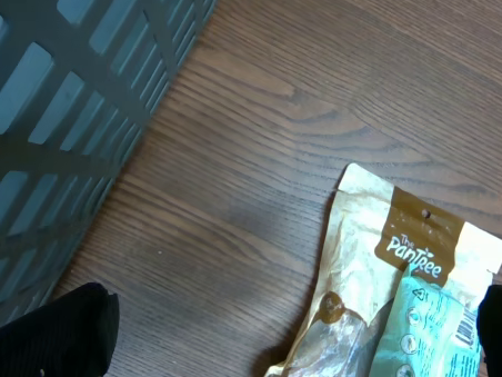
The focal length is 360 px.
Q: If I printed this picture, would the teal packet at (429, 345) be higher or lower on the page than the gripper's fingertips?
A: Lower
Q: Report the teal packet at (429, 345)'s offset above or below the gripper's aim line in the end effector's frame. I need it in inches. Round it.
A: 6 down
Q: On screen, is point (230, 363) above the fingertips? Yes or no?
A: No
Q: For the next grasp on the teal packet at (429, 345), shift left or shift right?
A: right
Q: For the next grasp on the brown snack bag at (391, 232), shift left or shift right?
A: right
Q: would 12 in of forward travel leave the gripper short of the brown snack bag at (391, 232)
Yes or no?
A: No
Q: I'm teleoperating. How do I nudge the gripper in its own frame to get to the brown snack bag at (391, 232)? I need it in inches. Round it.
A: 3 right / 4 down / 6 forward
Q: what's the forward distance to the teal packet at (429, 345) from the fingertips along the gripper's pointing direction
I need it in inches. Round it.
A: 4
